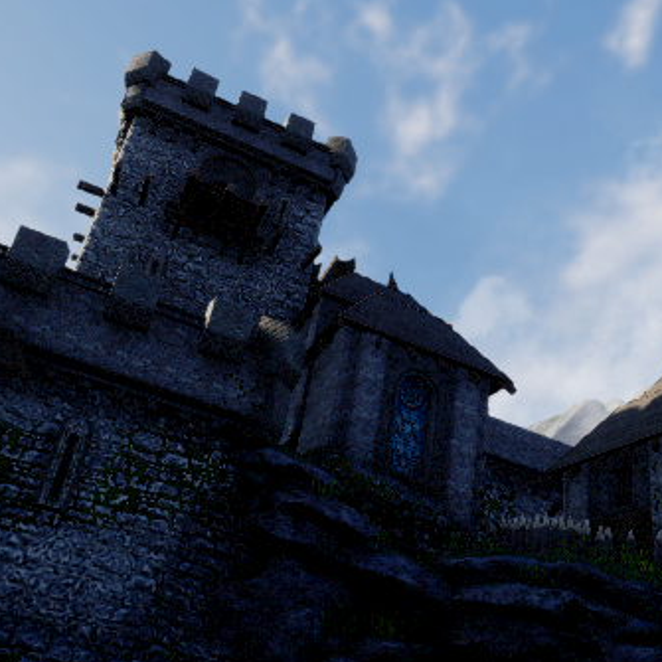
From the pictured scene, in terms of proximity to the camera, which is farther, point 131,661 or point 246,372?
point 246,372

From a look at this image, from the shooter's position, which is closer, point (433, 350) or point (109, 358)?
point (109, 358)

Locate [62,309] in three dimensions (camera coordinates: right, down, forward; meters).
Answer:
(-7.92, -0.58, 18.18)

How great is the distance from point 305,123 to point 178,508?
2215 cm

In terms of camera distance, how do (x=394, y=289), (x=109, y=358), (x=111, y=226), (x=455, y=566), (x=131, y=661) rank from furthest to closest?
(x=394, y=289), (x=111, y=226), (x=109, y=358), (x=455, y=566), (x=131, y=661)

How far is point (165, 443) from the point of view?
59.1ft

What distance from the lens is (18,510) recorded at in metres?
15.5

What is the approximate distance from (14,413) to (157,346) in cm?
449

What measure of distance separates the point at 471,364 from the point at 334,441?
643cm

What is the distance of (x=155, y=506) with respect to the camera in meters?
17.0

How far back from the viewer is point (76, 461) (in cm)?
1657

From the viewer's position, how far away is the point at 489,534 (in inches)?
826

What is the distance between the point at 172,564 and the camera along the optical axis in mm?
16403

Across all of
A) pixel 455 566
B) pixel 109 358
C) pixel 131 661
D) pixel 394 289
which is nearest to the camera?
pixel 131 661

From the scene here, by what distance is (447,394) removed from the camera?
23.1 meters

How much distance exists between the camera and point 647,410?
85.8 feet

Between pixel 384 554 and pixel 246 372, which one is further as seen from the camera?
pixel 246 372

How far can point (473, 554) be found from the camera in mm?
17049

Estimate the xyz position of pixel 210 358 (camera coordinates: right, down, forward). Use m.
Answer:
(-3.80, 0.94, 19.46)

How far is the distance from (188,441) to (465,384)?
10.4 m

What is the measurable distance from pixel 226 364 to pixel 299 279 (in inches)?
433

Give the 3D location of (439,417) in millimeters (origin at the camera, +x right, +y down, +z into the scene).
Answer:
(3747, 3182, 22464)

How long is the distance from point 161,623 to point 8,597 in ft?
12.8
